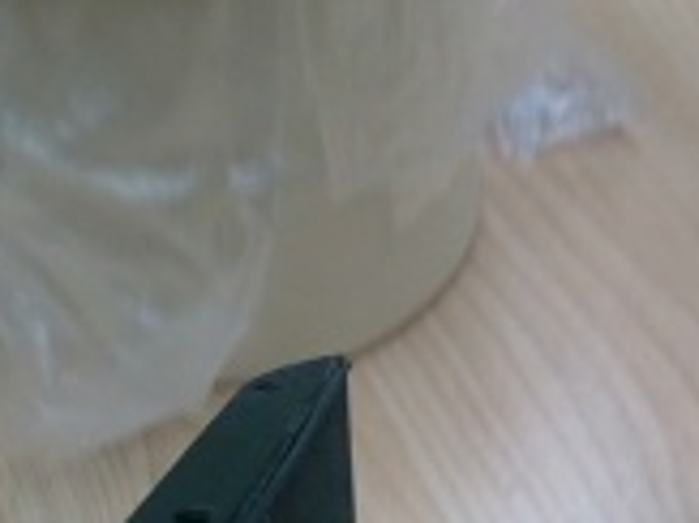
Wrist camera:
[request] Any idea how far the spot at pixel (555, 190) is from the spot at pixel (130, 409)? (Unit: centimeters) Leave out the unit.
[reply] 13.6
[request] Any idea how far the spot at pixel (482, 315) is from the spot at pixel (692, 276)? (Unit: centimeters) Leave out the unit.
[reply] 6.0
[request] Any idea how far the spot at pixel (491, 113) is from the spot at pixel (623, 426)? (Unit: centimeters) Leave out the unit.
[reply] 8.2
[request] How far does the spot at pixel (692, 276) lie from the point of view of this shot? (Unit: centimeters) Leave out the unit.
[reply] 24.9
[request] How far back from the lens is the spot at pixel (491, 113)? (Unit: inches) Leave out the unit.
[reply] 8.7
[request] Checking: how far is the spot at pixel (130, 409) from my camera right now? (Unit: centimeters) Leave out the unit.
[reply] 22.3
